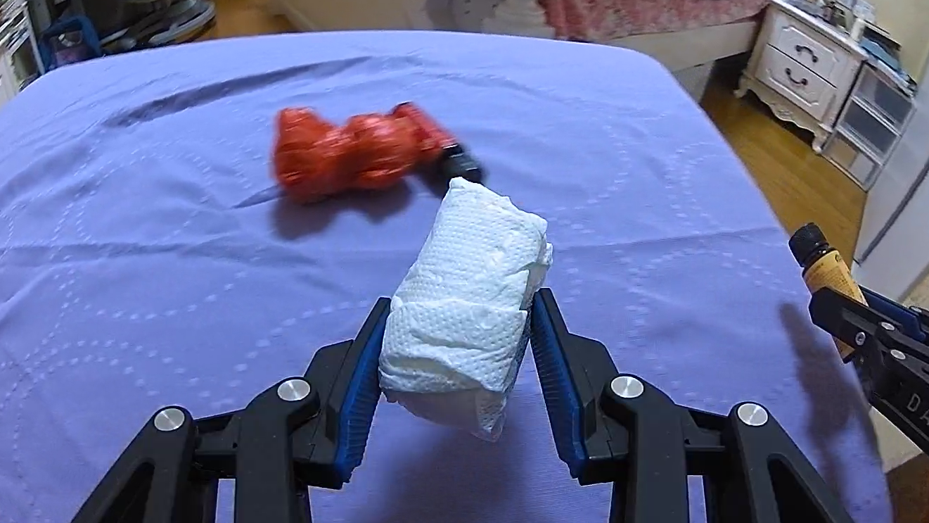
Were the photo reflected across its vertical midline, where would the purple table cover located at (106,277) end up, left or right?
Right.
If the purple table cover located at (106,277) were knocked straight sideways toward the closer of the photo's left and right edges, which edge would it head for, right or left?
Left.
